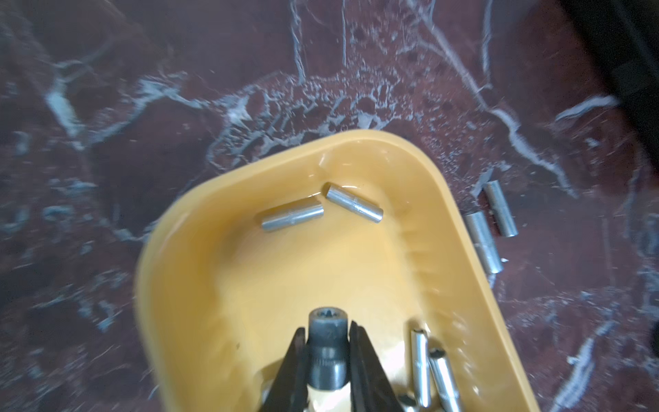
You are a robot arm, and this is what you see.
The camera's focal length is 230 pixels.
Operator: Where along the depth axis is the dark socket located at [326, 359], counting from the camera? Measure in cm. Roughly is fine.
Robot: 8 centimetres
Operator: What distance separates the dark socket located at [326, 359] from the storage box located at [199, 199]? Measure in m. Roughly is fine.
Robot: 0.09 metres
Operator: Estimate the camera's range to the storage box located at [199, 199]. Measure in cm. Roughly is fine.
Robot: 11 centimetres
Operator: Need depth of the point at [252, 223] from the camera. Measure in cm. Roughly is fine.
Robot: 17 centimetres
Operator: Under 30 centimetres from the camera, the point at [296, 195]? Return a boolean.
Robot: true
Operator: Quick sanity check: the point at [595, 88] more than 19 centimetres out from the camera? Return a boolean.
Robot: true
